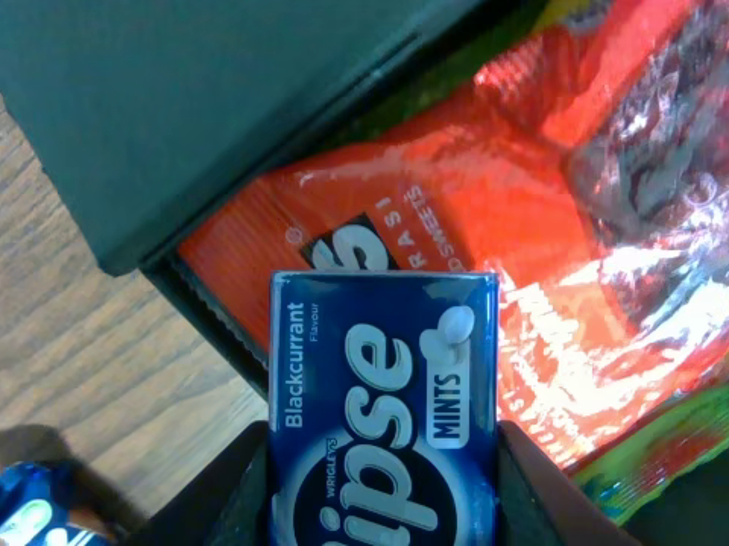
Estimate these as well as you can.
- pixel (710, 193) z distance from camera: 10 cm
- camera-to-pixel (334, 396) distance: 8 cm
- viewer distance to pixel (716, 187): 10 cm
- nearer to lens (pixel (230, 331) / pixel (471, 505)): pixel (471, 505)
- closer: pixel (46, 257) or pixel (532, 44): pixel (532, 44)
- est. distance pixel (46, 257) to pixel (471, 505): 18 cm
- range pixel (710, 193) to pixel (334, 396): 9 cm
